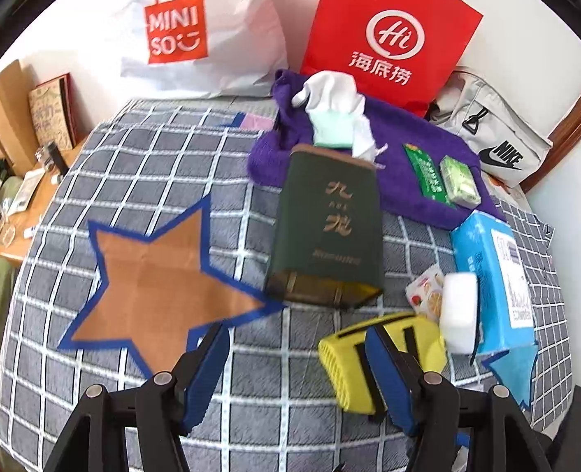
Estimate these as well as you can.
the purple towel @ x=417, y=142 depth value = 0.364 m.
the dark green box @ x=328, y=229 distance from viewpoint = 0.167 m.
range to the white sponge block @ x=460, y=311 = 0.162 m.
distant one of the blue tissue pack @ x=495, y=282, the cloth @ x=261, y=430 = The blue tissue pack.
